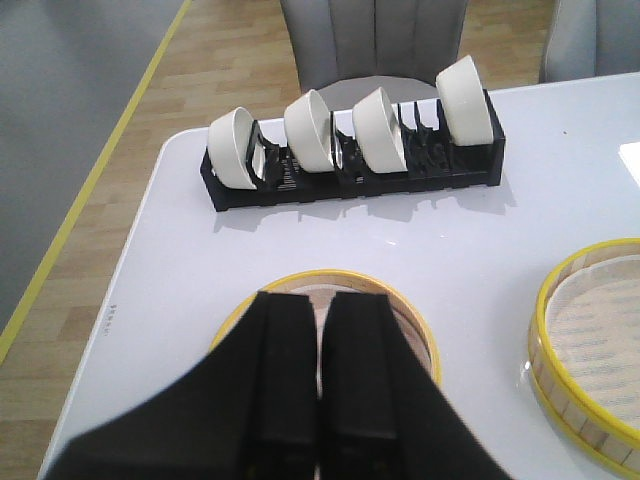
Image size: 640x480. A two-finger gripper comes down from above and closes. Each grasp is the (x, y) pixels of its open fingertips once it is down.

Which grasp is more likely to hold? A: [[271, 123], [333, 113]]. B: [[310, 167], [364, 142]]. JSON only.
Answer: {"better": "A", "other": "slips"}

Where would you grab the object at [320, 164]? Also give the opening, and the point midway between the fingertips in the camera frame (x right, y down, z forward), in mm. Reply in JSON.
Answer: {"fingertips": [[278, 123], [329, 100]], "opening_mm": 83, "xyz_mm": [-23, -150, 693]}

